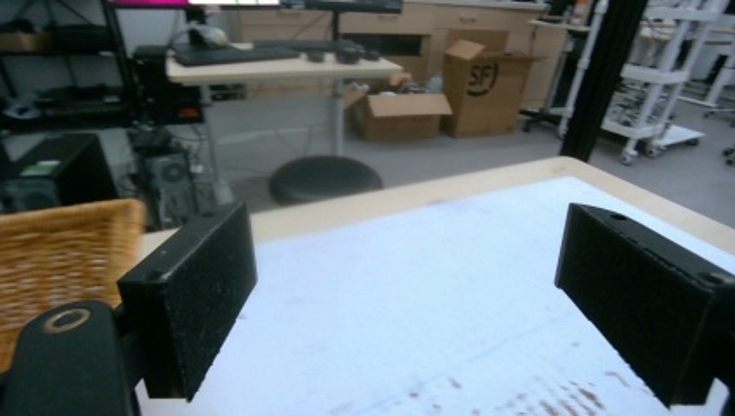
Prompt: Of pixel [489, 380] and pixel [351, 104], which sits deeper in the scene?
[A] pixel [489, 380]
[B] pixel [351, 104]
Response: [B] pixel [351, 104]

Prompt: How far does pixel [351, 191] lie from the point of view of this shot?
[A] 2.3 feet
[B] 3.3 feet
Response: [B] 3.3 feet

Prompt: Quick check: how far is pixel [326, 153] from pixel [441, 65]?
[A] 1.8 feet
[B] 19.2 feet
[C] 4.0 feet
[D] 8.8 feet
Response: [C] 4.0 feet

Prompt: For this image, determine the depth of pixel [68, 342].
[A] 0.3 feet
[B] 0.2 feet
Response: [B] 0.2 feet

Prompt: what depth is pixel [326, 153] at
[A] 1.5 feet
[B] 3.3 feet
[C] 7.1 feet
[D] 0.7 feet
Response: [C] 7.1 feet

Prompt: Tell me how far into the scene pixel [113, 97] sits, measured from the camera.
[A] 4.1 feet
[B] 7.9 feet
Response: [B] 7.9 feet

